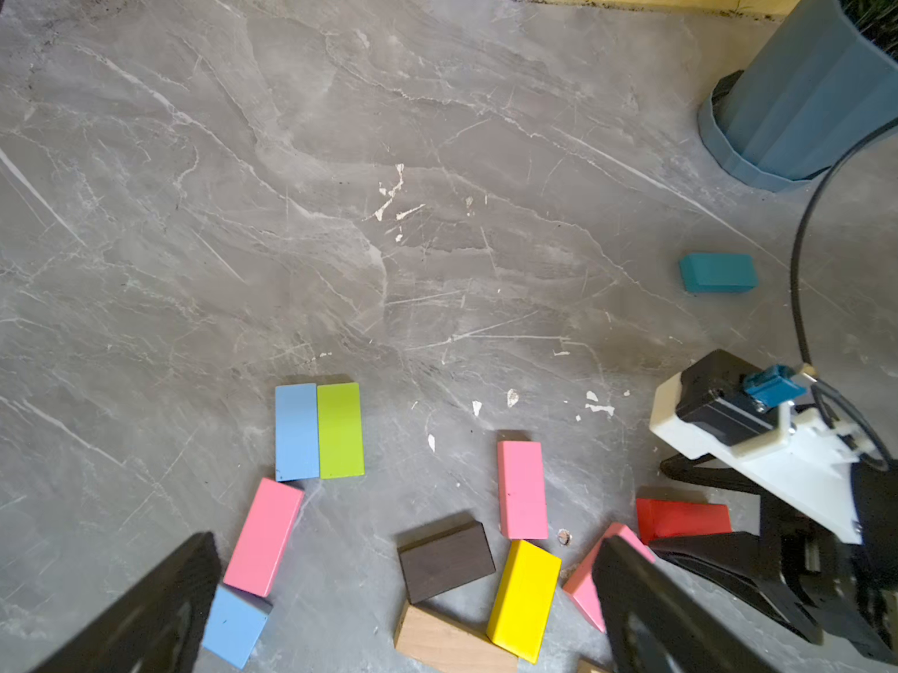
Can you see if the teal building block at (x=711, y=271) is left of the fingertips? no
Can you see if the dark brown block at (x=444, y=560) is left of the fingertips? no
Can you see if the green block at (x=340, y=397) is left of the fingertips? yes
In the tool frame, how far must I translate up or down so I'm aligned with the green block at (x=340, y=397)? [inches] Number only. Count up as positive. -2.9
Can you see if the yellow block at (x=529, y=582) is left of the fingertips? no
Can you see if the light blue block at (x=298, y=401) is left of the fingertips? yes
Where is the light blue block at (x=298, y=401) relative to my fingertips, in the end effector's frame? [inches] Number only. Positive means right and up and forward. -2.8, -2.9, 6.4
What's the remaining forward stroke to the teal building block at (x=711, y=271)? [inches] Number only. 10.5
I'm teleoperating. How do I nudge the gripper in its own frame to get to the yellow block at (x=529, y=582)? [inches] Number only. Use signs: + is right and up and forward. 3.4, -6.4, 3.8
